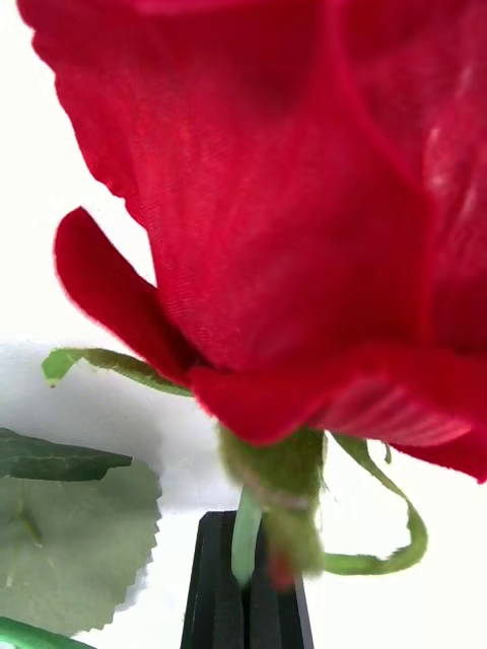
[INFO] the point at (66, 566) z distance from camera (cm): 12
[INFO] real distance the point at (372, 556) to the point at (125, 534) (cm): 7
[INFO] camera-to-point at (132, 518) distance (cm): 12
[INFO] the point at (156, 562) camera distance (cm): 12
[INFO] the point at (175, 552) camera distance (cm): 12
